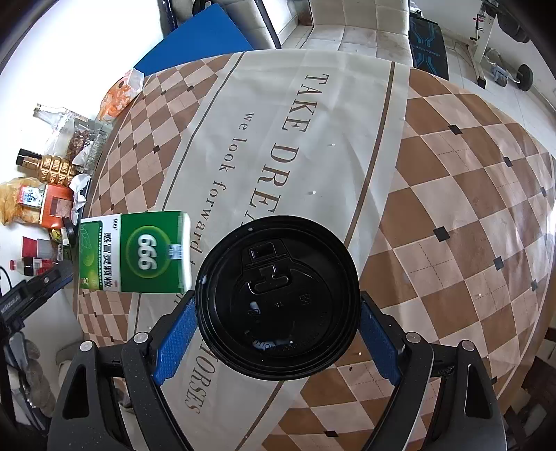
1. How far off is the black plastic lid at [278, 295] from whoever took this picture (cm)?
10.5 cm
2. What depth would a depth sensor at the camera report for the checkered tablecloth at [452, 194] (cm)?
15.5 cm
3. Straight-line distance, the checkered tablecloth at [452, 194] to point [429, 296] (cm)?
10.2 cm
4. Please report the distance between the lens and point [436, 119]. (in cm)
16.1 cm
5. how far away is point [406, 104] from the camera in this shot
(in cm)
17.4 cm
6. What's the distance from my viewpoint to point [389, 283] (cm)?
17.0 cm
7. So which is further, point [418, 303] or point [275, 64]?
Point [275, 64]
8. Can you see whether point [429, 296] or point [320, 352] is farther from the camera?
Point [429, 296]
